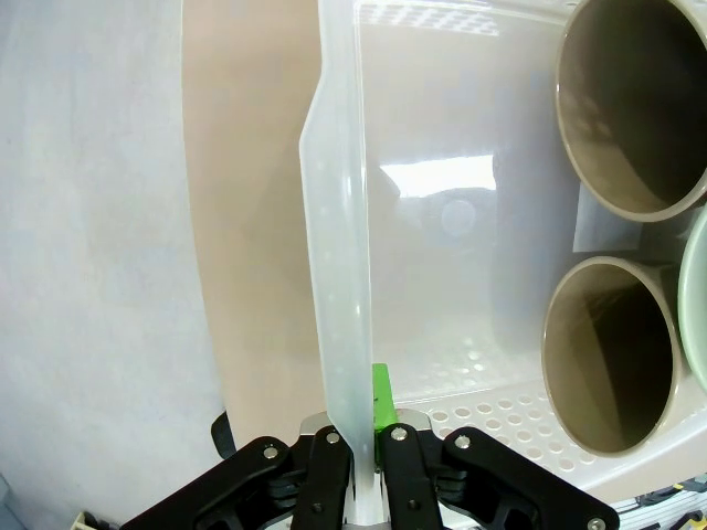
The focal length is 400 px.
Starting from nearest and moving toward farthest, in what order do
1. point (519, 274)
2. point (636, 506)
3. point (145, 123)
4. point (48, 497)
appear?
1. point (519, 274)
2. point (636, 506)
3. point (145, 123)
4. point (48, 497)

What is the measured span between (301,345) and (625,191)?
0.626ft

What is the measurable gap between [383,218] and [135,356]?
4.715 ft

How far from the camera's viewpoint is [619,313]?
6.75 inches

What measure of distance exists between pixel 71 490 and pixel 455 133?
9.690ft

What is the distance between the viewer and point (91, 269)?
1189mm

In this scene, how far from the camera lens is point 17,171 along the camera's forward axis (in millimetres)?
1055

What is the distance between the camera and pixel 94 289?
1220 millimetres

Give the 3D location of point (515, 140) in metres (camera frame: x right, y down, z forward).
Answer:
(0.079, -0.063, 0.177)

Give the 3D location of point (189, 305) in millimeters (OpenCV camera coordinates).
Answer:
(-525, 112, 1213)

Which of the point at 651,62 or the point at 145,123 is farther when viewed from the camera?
the point at 145,123

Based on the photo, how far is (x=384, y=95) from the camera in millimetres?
170

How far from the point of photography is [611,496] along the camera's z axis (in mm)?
292

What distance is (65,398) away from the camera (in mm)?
1468

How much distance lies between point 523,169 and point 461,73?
0.183 ft

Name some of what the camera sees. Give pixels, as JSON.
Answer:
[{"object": "basket", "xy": [333, 276]}]

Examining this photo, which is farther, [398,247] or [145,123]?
[145,123]

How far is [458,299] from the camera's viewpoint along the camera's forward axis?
0.204 metres
